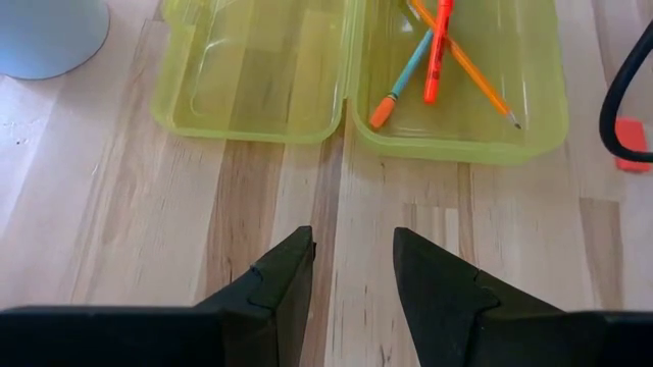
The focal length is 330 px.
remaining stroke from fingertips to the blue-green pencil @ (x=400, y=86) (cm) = 17.3
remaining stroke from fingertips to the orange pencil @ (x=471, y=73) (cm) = 17.8
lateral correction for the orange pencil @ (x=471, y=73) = right
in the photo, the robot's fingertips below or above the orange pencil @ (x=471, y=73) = below
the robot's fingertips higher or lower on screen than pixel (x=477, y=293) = higher
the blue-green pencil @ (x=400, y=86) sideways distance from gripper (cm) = 4.5 right
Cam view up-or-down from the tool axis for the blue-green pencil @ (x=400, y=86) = up
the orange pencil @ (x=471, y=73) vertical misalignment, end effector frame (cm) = 5.0 up
